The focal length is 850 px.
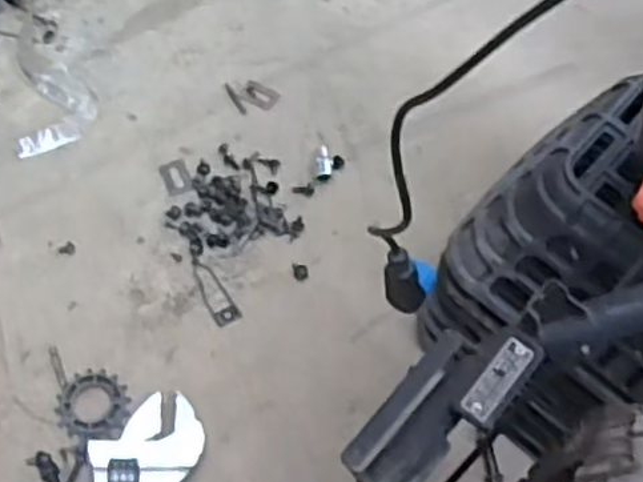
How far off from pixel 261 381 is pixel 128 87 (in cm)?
38.9

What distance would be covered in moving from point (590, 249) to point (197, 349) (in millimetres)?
367

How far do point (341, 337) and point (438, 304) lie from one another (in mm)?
112

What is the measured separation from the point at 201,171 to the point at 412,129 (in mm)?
246

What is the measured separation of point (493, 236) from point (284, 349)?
240 millimetres

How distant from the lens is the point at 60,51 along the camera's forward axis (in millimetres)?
981

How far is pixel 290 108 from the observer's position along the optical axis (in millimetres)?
959

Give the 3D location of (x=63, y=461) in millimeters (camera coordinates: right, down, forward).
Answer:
(-225, 192, 732)

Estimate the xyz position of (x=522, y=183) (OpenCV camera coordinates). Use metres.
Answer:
(0.154, -0.045, 0.670)

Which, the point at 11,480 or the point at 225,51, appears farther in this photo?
the point at 225,51

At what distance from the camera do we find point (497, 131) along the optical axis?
971 millimetres

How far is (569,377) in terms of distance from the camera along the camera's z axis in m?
0.70

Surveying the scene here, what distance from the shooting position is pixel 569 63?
98.2 cm

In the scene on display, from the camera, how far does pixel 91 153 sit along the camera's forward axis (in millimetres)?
910

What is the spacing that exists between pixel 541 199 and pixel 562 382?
0.514 feet

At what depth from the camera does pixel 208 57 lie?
3.260 ft

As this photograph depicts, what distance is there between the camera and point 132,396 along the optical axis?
0.77 m

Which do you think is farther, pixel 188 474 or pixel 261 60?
pixel 261 60

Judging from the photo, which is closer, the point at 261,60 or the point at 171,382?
the point at 171,382

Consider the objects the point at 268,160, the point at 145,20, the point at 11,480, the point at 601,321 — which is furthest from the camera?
the point at 145,20

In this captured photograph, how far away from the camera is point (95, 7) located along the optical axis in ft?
3.35

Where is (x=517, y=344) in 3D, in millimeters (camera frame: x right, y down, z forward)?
(115, 61, 520)

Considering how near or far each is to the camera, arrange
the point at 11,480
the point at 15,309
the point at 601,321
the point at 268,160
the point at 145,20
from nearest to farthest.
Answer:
the point at 601,321
the point at 11,480
the point at 15,309
the point at 268,160
the point at 145,20
